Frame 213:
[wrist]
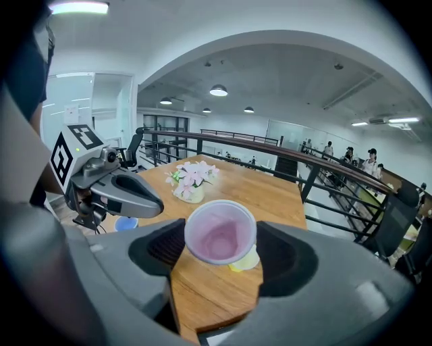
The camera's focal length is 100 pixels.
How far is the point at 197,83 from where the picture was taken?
3727 millimetres.
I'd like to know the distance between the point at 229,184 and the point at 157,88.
5886 millimetres.
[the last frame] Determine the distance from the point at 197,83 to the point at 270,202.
5334 millimetres.
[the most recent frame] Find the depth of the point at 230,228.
101 millimetres.
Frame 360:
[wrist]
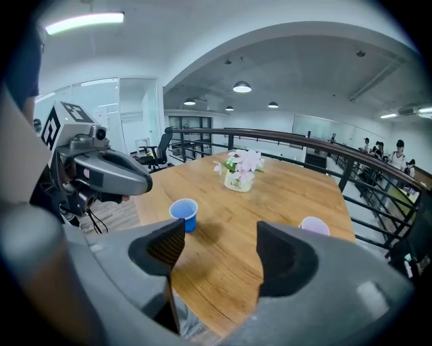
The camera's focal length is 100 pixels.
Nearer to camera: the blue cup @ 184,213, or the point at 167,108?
The blue cup @ 184,213.
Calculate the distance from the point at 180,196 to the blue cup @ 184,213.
147 millimetres.
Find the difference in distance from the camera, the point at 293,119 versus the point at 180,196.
3901 millimetres.
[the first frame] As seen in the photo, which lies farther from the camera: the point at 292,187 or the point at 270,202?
The point at 292,187.
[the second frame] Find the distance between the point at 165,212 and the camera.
326 millimetres.
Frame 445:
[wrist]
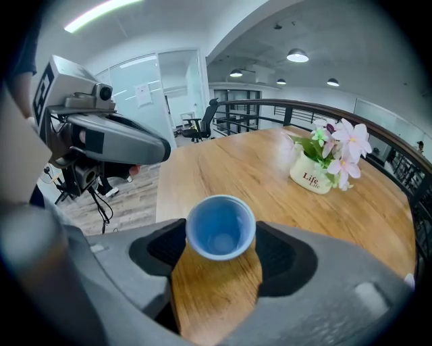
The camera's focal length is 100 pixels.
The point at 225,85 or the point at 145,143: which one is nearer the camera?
The point at 145,143.
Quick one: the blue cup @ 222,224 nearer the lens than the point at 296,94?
Yes.
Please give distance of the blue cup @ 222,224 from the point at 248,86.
6493 millimetres.
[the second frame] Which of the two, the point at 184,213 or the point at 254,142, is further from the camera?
The point at 254,142.
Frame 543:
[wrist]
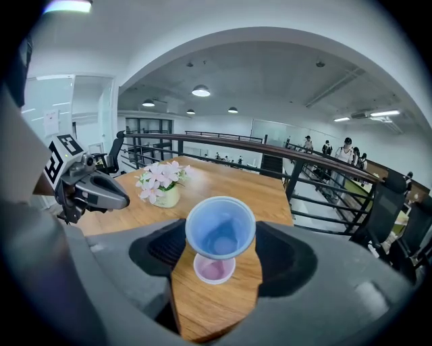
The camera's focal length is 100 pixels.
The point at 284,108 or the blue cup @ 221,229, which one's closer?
The blue cup @ 221,229.
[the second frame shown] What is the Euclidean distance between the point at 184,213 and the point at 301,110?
6211 millimetres.
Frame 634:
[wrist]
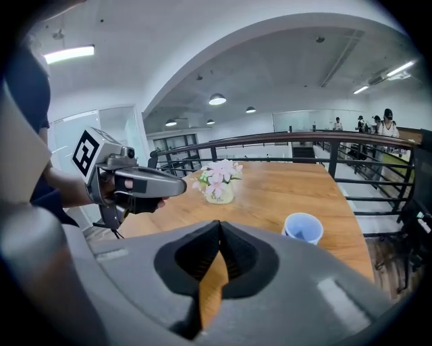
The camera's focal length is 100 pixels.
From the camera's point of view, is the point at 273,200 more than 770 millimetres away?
No.
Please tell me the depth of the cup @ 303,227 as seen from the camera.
159 millimetres.
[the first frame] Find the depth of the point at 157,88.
3722 millimetres.
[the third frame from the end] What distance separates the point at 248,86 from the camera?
4470 millimetres.
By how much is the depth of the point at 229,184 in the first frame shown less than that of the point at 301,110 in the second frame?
3125 millimetres.
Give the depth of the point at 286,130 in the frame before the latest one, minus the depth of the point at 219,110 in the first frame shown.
-981 millimetres.
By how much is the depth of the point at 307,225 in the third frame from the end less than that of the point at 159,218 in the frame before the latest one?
172 millimetres.
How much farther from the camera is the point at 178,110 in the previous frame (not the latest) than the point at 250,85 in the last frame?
1553 millimetres.
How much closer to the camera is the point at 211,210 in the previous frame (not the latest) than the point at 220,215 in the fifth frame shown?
250 millimetres.
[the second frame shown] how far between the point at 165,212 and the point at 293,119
6370 millimetres.
